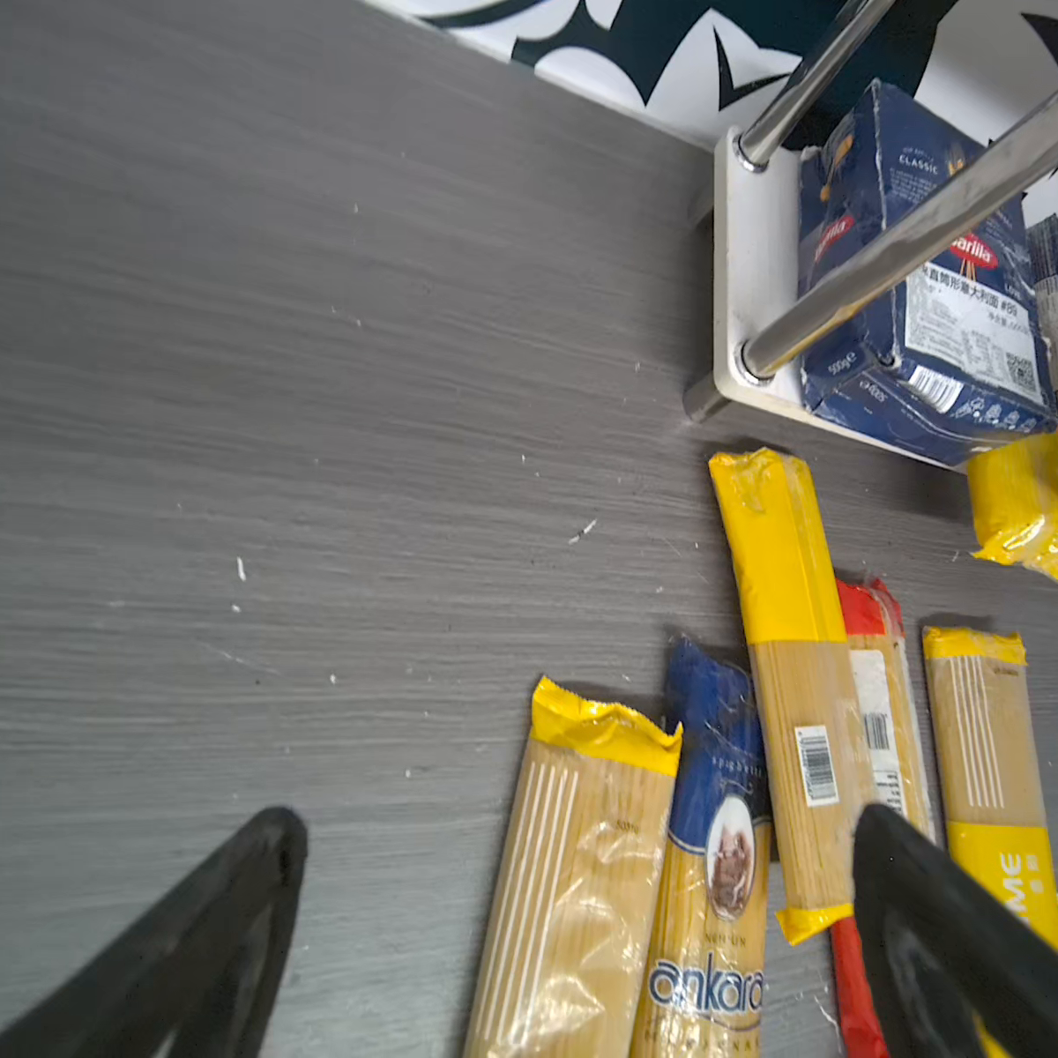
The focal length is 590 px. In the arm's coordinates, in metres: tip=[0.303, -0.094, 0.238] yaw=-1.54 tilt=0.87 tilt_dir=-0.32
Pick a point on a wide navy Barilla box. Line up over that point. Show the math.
Wide navy Barilla box: at (927, 372)
Where the gripper would land: (388, 766)
Error right in the image ≈ 0.258 m
Error up in the image ≈ 0.191 m
Image right, in the arm's axes = (cos(yaw), sin(yaw)) = (cos(-1.54), sin(-1.54)) = (0.031, -1.000)
Image up, in the arm's axes = (-sin(yaw), cos(yaw)) = (1.000, 0.031)
Move = error right * image right + error up * image up = 0.258 * (0.031, -1.000) + 0.191 * (1.000, 0.031) = (0.199, -0.252) m
Target = tip + move = (0.303, -0.094) + (0.199, -0.252) = (0.502, -0.346) m
Distance to move = sqrt(0.199^2 + (-0.252)^2) = 0.321 m
Lined up to begin with (within 0.02 m)? 0.321 >= 0.02, so no
